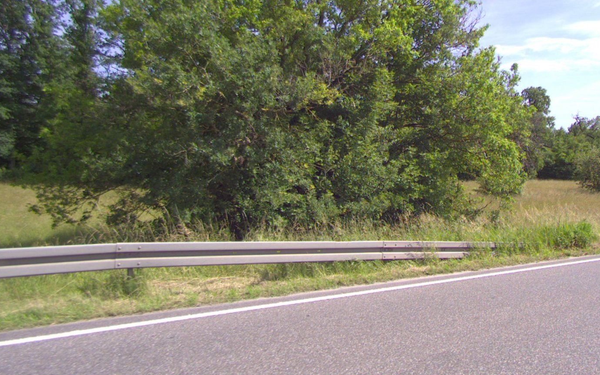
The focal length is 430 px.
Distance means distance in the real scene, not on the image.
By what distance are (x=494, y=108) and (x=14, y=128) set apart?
48.3m

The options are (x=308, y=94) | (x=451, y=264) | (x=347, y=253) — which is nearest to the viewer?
(x=347, y=253)

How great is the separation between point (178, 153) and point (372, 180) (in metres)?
5.09

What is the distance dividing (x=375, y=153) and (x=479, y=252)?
5474 millimetres

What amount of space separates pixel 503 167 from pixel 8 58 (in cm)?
4820

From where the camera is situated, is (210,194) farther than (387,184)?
No

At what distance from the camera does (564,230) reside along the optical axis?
29.8 feet

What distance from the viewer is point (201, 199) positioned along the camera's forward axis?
9907 millimetres

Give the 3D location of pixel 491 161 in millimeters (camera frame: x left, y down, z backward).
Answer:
(-7167, -948, -15286)

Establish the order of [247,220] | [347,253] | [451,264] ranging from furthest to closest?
[247,220]
[451,264]
[347,253]

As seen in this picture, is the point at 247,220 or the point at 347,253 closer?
the point at 347,253

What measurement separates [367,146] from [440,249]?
14.5 ft

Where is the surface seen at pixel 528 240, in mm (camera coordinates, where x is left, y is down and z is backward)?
(-4917, 1098, -8771)

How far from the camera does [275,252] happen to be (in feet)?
20.8

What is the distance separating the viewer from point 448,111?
14.4 m

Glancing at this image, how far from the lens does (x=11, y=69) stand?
147 ft

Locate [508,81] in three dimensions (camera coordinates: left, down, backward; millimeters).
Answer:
(-6861, -3344, -13361)

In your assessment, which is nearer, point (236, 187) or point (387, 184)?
point (236, 187)

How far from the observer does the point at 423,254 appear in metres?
7.51

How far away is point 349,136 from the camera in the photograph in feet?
46.3

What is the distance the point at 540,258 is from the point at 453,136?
8.40 m

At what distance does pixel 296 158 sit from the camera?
8.10 m

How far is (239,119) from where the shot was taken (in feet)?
31.9
